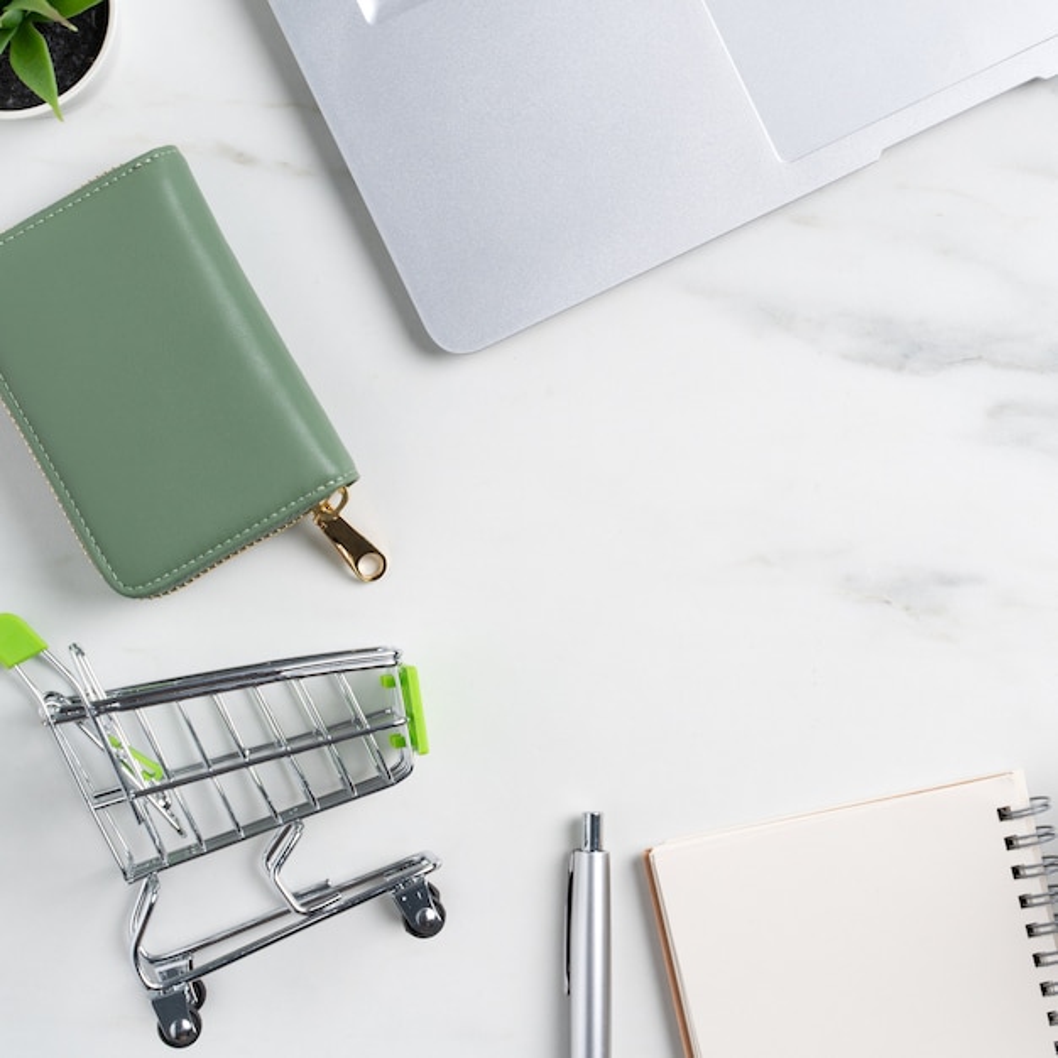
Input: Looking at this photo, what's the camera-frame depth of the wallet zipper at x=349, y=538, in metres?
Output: Approximately 0.507 m.
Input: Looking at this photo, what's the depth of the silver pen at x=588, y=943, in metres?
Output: Approximately 0.521 m.
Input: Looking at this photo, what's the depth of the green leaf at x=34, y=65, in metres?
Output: Approximately 0.472 m.
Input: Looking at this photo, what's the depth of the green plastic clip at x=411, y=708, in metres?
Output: Approximately 0.497 m.
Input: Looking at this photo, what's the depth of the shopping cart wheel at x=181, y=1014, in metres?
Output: Approximately 0.511 m.
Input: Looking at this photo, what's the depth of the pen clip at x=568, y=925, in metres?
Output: Approximately 0.526 m.
